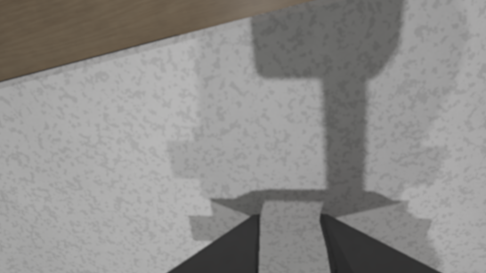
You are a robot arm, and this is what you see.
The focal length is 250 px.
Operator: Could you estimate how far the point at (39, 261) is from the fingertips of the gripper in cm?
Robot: 13.9 centimeters
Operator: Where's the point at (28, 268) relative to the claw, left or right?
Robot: left
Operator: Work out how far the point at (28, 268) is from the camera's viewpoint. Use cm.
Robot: 14.1 centimeters
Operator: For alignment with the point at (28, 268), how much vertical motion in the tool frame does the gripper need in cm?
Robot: down 4.4 centimeters
